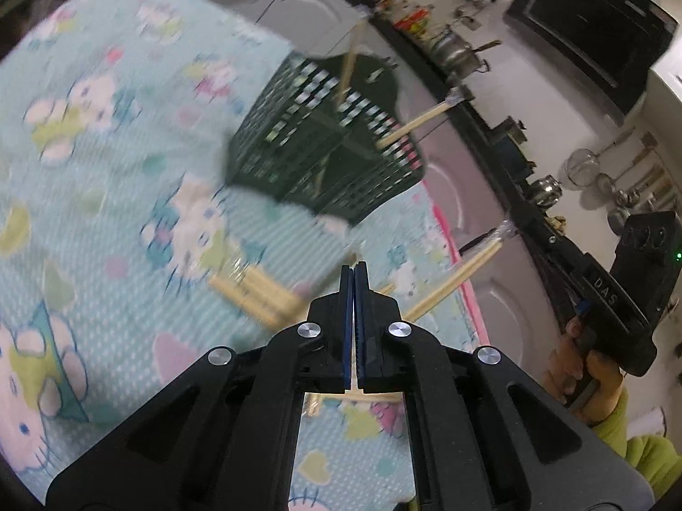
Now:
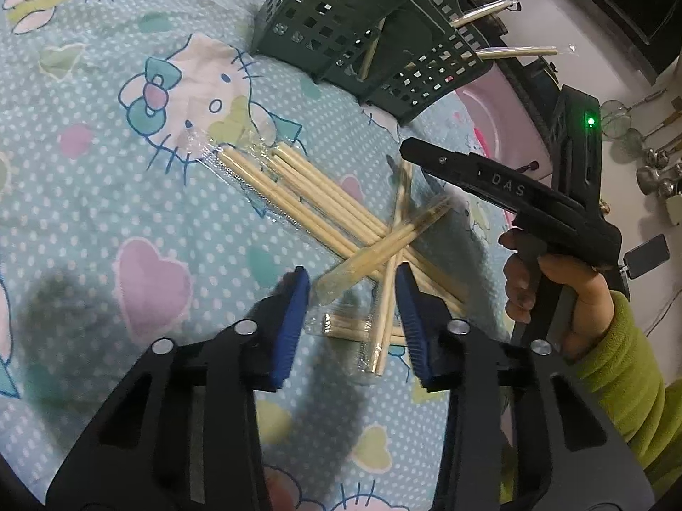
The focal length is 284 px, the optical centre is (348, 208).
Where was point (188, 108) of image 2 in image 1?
[185, 243]
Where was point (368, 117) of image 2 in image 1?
[320, 227]
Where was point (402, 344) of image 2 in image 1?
[338, 398]
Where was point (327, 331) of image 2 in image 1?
hidden
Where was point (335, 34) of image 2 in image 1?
[289, 169]
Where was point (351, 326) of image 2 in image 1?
hidden
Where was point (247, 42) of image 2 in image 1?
[224, 174]
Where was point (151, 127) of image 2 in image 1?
[164, 259]
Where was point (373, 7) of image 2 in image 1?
[315, 150]
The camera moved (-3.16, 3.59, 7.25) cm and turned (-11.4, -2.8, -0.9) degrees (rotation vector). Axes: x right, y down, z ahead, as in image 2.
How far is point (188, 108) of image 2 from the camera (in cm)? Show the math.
In image 1: (185, 243)
Lens distortion: too large to triangulate
Estimated depth ≈ 11.5 cm
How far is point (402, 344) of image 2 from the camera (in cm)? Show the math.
In image 1: (338, 398)
Lens distortion: too large to triangulate
Estimated depth ≈ 14.8 cm
